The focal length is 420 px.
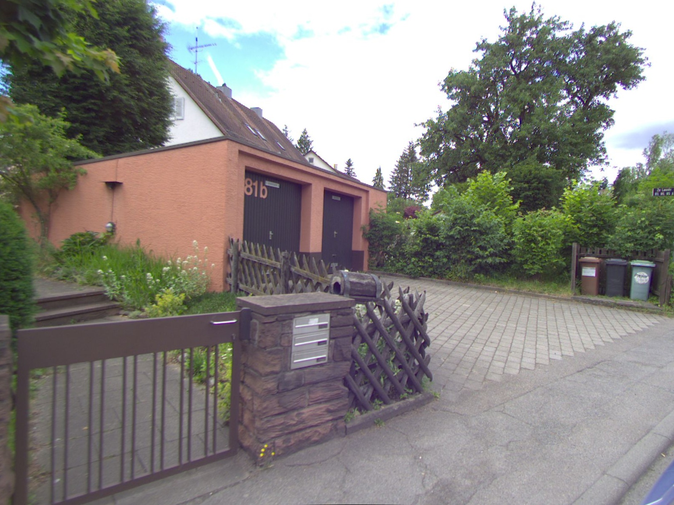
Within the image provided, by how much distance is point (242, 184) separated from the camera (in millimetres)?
7433

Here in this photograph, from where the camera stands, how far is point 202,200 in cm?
719

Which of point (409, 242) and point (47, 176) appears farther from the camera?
point (409, 242)

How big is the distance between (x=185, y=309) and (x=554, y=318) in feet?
21.0

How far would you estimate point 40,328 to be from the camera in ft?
18.8

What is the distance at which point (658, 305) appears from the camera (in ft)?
29.0

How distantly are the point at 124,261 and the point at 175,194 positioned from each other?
1.41 m

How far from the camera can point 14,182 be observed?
351 inches

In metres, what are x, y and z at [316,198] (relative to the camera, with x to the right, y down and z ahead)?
(-0.47, -1.20, 9.78)

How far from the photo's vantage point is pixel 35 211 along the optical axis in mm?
9159

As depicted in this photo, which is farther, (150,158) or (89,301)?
(150,158)

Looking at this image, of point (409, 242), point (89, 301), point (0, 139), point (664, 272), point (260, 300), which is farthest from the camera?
point (409, 242)

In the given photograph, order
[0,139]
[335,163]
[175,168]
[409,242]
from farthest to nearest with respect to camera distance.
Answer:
1. [335,163]
2. [409,242]
3. [0,139]
4. [175,168]

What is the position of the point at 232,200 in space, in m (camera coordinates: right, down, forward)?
(-1.75, -0.84, 7.09)

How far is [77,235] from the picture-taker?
807 centimetres

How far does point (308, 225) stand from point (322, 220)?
0.88 metres

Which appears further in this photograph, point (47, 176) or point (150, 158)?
point (47, 176)

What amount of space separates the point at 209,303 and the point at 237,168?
2.35 metres

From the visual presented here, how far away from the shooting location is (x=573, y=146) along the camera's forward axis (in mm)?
17592

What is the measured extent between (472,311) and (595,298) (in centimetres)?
403

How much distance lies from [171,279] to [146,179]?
224 cm

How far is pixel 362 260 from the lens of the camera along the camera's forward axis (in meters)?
12.4

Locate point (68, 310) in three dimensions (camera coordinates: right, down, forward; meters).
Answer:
(-3.83, 0.79, 6.17)
